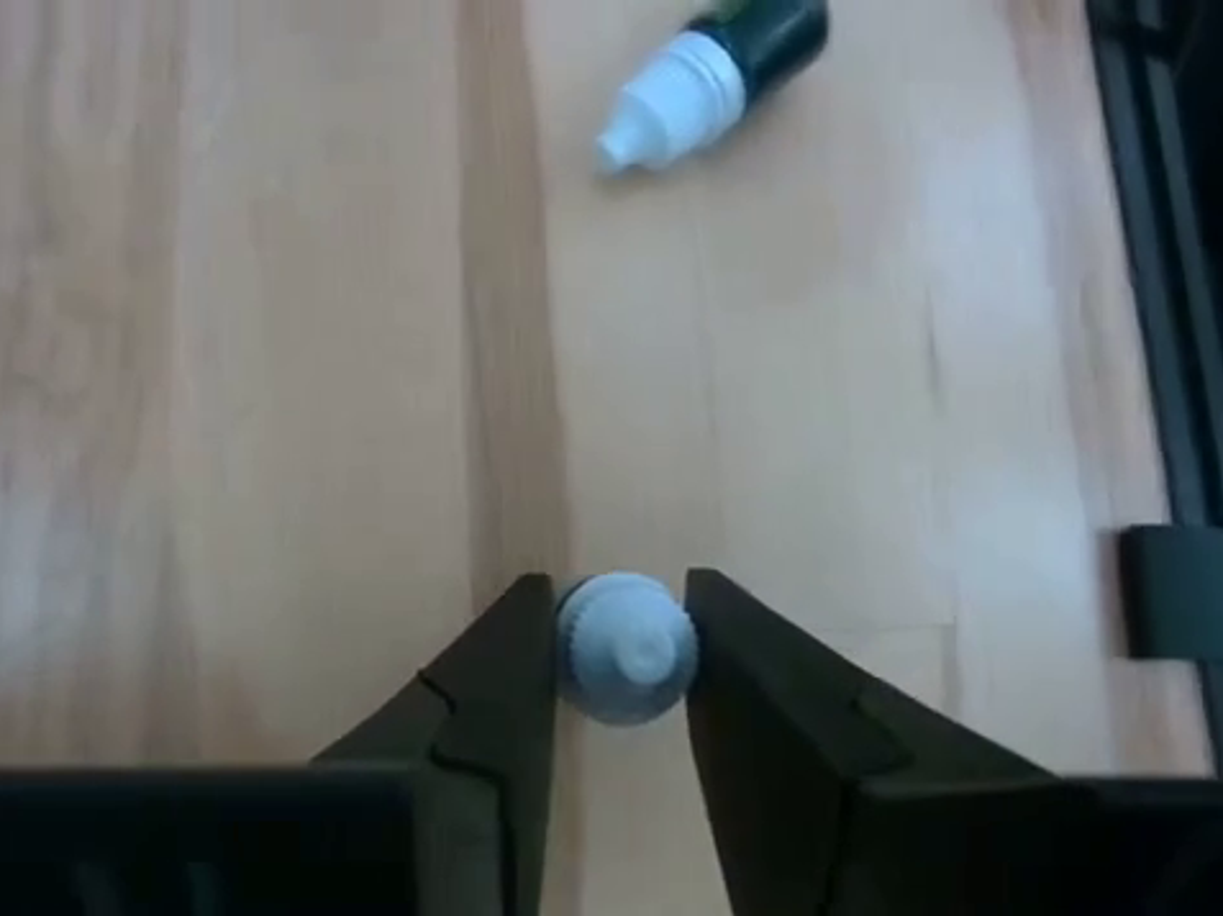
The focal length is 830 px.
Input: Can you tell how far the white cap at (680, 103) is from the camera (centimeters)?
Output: Depth: 13.4 centimeters.
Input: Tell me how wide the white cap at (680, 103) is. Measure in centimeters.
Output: 1.6 centimeters or so.
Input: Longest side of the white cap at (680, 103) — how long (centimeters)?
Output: Best guess, 2.7 centimeters.
